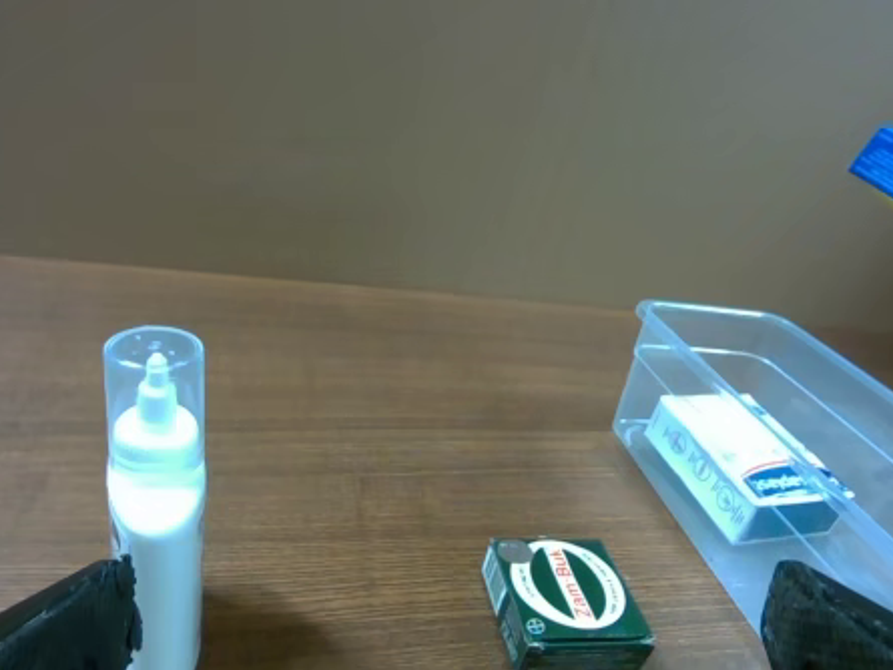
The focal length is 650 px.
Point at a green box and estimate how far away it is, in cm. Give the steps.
Location: (570, 622)
Endpoints: (494, 611), (634, 603)
Apparent span = sqrt((634 - 494)^2 + (611 - 603)^2) = 140 px
Physical span: about 6.5 cm
Depth = focal length * physical span / apparent span = 650 * 6.5 / 140 = 30.2 cm
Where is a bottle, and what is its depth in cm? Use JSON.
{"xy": [157, 480], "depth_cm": 20.0}
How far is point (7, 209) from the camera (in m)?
0.523
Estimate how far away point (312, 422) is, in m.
0.423
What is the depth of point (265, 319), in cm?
53.1
